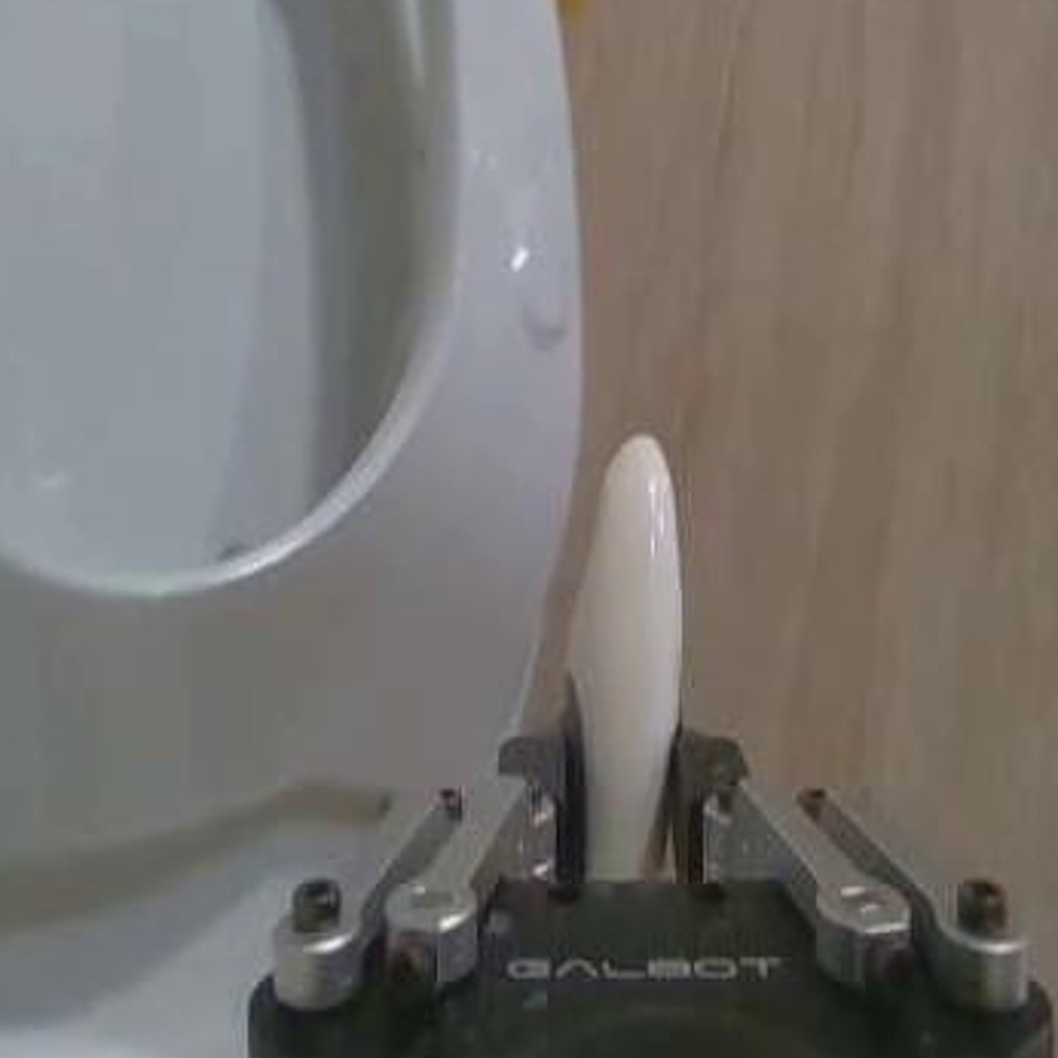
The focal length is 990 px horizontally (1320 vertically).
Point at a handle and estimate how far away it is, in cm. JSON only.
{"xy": [625, 597], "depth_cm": 19.4}
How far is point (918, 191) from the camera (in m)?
0.700
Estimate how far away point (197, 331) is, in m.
0.370
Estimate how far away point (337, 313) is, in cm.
40.8
